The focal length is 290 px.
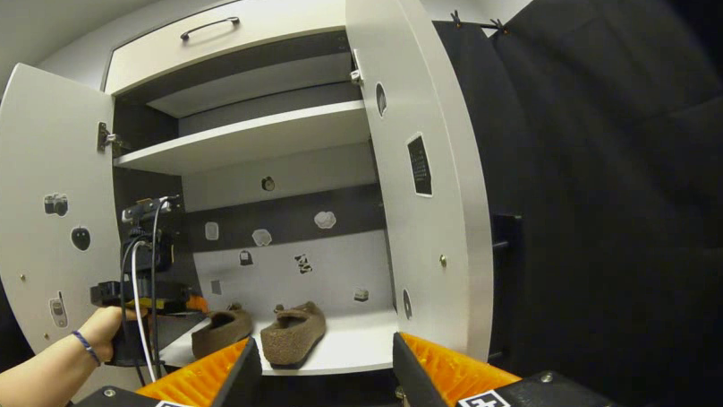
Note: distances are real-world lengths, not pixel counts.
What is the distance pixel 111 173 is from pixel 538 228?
133.1 centimetres

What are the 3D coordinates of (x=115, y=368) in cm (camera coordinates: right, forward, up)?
(-42.7, 28.9, -35.0)

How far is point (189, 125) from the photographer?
71.7 centimetres

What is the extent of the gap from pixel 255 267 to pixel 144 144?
472mm

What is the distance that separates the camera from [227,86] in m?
0.607

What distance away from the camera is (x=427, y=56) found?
0.149 m

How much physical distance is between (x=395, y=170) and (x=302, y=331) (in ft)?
1.208

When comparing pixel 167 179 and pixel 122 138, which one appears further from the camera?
pixel 167 179

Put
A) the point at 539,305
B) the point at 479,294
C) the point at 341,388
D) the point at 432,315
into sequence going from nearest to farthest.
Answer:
the point at 479,294 → the point at 432,315 → the point at 341,388 → the point at 539,305

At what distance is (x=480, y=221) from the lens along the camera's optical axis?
0.147 metres

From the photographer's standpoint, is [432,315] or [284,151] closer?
[432,315]

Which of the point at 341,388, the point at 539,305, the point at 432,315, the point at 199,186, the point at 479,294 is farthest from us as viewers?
the point at 539,305

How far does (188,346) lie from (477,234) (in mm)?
662

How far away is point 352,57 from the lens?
61.1cm

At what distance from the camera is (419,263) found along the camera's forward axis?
26.0 centimetres

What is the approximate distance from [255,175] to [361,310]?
0.494 meters

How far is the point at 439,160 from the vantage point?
0.169 metres

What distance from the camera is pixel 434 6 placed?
1.092m

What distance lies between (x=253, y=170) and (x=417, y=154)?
0.609 m

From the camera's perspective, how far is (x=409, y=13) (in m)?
0.152

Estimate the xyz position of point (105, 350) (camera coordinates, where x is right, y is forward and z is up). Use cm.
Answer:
(-33.8, 22.1, -23.5)

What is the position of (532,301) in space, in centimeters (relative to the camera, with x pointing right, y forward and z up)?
(69.9, 94.0, -43.0)

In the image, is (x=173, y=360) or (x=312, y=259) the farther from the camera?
(x=312, y=259)
